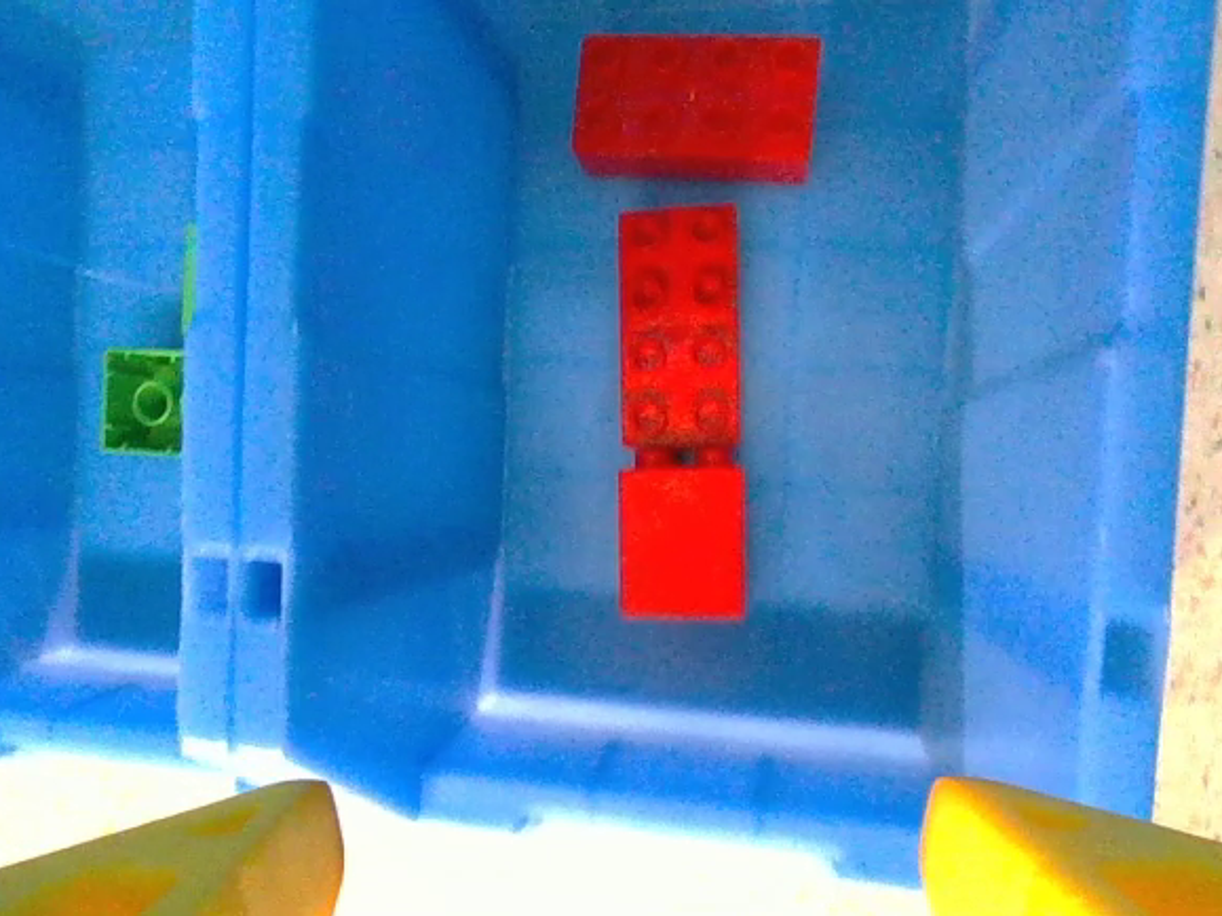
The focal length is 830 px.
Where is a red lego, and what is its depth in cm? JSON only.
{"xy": [682, 516], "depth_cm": 21.0}
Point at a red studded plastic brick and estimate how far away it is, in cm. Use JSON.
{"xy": [691, 106], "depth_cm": 21.7}
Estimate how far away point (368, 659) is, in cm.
17.6
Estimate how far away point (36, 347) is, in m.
0.261
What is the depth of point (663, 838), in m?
0.193
